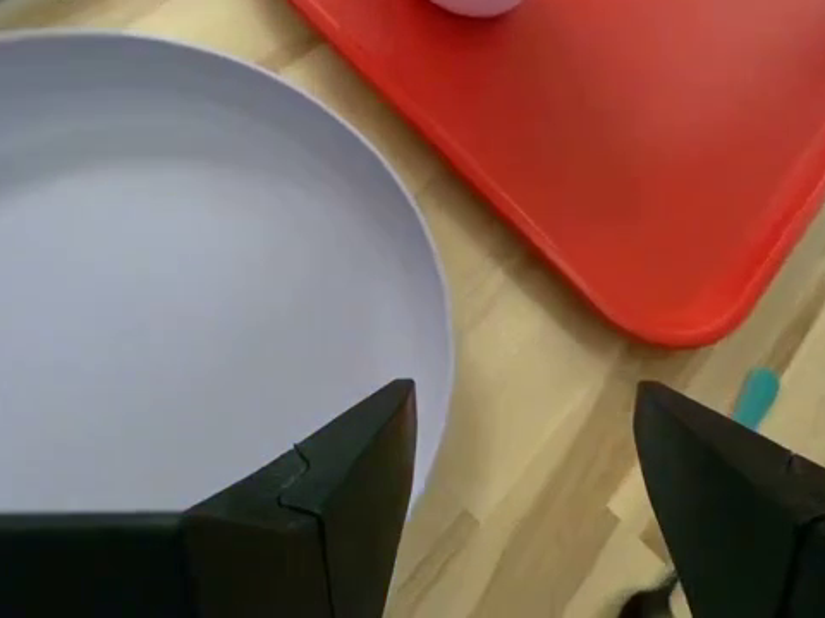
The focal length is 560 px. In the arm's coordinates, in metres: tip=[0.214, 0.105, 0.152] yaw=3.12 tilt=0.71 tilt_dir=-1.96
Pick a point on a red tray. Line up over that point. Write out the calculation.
Red tray: pixel (648, 122)
Spot straight below the gripper: (405, 457)
Offset right in the picture ~ 0.137 m
Offset up in the picture ~ 0.198 m
Picture right, in the arm's axes = (cos(yaw), sin(yaw)) = (cos(3.12), sin(3.12)) = (-1.000, 0.022)
Picture up, in the arm's axes = (-sin(yaw), cos(yaw)) = (-0.022, -1.000)
Move = offset right * picture right + offset up * picture up = 0.137 * (-1.000, 0.022) + 0.198 * (-0.022, -1.000) = (-0.141, -0.195) m
Goal = tip + move = (0.214, 0.105) + (-0.141, -0.195) = (0.073, -0.090) m
Length of the move = sqrt((-0.141)**2 + (-0.195)**2) = 0.241 m
Lined up before moving (within 0.02 m)? 0.241 >= 0.02, so no
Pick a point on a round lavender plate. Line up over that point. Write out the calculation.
Round lavender plate: pixel (188, 285)
Spot straight below the gripper: (405, 457)
Offset right in the picture ~ -0.099 m
Offset up in the picture ~ 0.070 m
Picture right, in the arm's axes = (cos(yaw), sin(yaw)) = (cos(3.12), sin(3.12)) = (-1.000, 0.022)
Picture up, in the arm's axes = (-sin(yaw), cos(yaw)) = (-0.022, -1.000)
Move = offset right * picture right + offset up * picture up = -0.099 * (-1.000, 0.022) + 0.070 * (-0.022, -1.000) = (0.097, -0.072) m
Goal = tip + move = (0.214, 0.105) + (0.097, -0.072) = (0.311, 0.033) m
Length of the move = sqrt(0.097**2 + (-0.072)**2) = 0.121 m
Lined up before moving (within 0.02 m)? 0.121 >= 0.02, so no
